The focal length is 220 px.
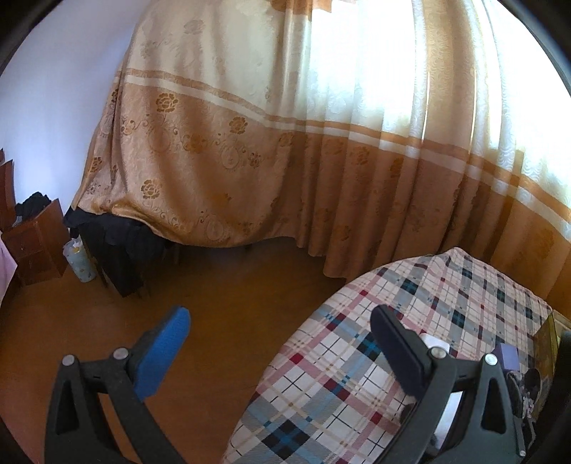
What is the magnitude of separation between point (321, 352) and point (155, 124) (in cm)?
84.5

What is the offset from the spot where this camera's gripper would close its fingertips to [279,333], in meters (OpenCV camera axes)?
(0.000, 0.339, 0.740)

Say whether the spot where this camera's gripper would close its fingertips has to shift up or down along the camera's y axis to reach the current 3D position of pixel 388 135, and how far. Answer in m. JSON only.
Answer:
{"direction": "up", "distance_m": 0.395}

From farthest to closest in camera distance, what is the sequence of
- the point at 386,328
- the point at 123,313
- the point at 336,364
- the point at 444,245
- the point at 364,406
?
1. the point at 123,313
2. the point at 444,245
3. the point at 336,364
4. the point at 364,406
5. the point at 386,328

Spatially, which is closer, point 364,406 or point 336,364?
point 364,406

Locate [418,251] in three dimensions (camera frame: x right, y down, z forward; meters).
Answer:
(0.427, 0.020, 0.575)

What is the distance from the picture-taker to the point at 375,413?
115 millimetres

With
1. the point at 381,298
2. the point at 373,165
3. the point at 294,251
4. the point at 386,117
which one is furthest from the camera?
the point at 294,251

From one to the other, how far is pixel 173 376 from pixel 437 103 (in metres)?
1.260

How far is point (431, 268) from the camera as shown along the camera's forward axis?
255mm

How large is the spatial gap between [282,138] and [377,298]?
98.3 cm

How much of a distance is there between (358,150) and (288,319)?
0.759 m

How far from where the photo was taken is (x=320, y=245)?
1.107 meters

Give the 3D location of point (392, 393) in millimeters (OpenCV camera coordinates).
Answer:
(91, 120, 128)

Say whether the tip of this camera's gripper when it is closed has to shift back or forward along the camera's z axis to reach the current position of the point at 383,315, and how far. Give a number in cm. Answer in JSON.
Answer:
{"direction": "back", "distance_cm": 3.6}

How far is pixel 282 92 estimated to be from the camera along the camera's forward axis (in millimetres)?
874

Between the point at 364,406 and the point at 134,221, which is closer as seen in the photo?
the point at 364,406

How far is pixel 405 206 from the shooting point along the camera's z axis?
1.975ft

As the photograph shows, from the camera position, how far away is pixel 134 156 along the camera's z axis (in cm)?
61.9

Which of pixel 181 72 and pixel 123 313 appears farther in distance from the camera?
pixel 123 313

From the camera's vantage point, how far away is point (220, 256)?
126.2cm

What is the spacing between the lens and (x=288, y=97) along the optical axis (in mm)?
904

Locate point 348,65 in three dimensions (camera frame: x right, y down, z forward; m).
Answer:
(0.280, -0.729, 0.634)

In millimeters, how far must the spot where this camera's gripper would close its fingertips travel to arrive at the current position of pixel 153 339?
77

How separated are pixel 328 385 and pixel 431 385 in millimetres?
110

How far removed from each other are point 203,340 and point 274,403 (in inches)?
31.94

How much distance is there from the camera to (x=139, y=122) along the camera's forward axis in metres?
0.579
